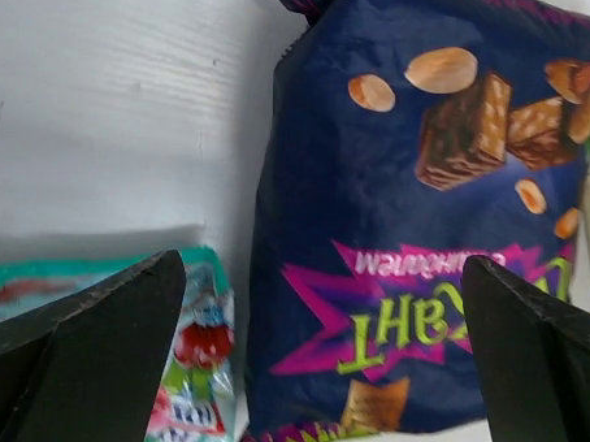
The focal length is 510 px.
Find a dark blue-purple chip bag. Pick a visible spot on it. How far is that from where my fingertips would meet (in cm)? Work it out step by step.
Where the fingertips would meet: at (320, 265), depth ≈ 14.9 cm
Dark blue-purple chip bag: at (426, 203), depth ≈ 19.1 cm
Forward = object depth - fingertip depth = 19.1 - 14.9 = 4.2 cm
Right of the fingertips ≈ 3.8 cm
Down from the fingertips ≈ -1.8 cm
Distance = sqrt(forward^2 + right^2 + down^2) = sqrt(4.2^2 + 3.8^2 + (-1.8)^2) = 5.9 cm
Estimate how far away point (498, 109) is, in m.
0.20
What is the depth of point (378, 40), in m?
0.18
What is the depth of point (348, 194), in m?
0.18
